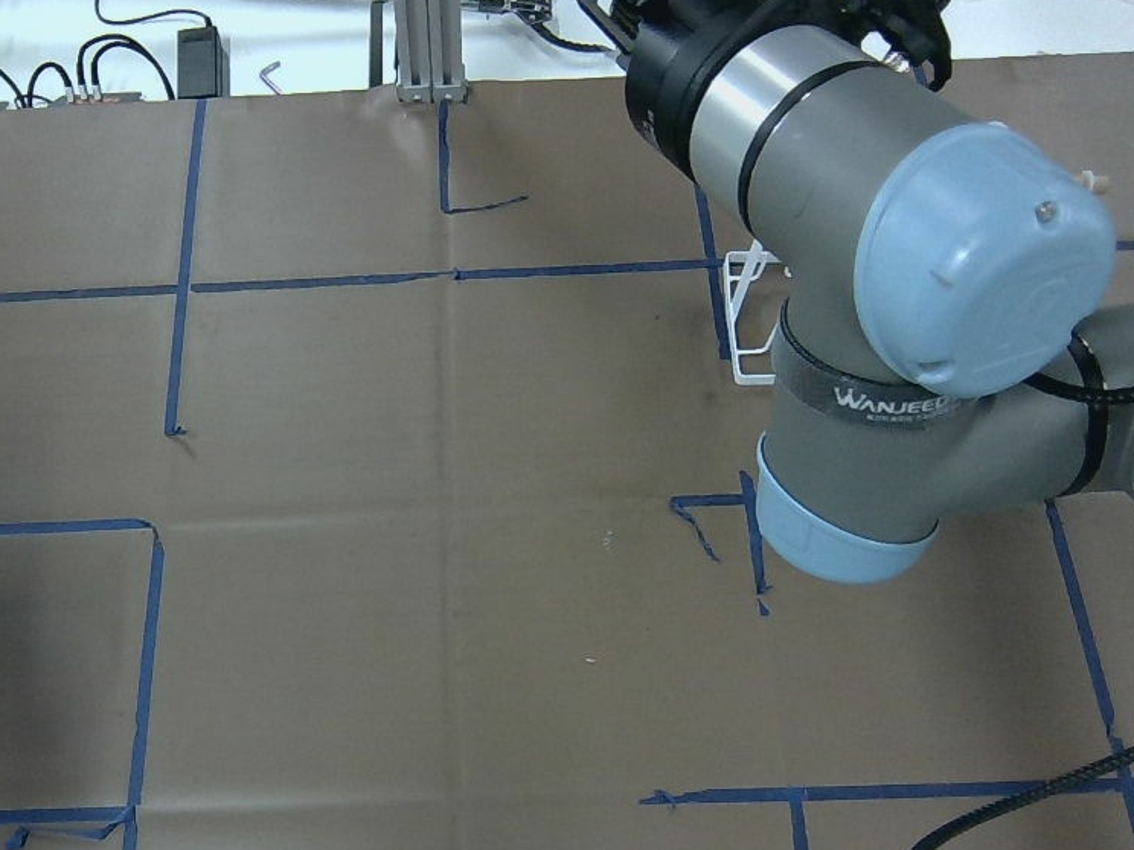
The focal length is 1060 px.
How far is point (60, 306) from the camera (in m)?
0.993
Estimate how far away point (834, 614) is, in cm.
83.2
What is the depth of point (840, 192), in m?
0.352
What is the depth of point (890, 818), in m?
0.764
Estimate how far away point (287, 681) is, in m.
0.830
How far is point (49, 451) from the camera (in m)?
0.935
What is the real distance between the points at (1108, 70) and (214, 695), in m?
1.036
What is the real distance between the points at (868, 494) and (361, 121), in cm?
79.5
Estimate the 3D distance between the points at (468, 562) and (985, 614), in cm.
40.4
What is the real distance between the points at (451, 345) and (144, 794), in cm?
45.8
